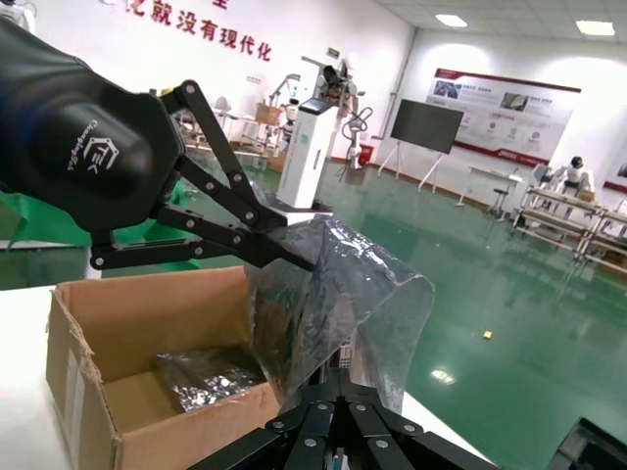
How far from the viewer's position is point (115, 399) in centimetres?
50.5

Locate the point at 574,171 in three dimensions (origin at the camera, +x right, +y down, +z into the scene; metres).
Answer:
(3.767, -0.957, 5.527)

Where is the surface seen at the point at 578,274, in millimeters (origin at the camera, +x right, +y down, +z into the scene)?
(3314, 468, 4791)

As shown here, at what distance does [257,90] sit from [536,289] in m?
5.047

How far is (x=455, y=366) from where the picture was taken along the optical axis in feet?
7.196

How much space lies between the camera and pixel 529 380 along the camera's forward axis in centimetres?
227.2

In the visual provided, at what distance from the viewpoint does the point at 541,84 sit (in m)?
6.008

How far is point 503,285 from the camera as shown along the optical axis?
366.1cm

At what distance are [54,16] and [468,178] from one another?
643.1cm

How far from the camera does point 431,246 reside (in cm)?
422.1

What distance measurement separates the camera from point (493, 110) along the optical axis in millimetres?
6440

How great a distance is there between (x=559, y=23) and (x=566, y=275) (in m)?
3.789

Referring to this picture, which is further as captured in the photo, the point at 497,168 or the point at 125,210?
the point at 497,168

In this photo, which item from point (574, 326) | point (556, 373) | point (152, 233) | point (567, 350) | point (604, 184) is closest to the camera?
point (152, 233)

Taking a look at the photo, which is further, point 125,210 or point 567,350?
point 567,350

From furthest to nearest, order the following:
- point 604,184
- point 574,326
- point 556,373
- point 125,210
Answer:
point 604,184
point 574,326
point 556,373
point 125,210

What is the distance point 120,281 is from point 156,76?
5980 mm

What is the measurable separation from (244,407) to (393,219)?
4588 mm

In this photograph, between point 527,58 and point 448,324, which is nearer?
point 448,324

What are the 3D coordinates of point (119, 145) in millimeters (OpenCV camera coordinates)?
(-98, -46, 190)

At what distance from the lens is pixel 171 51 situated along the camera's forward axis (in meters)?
5.534

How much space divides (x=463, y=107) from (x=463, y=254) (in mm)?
3603

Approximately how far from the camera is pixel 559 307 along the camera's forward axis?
3.520 metres
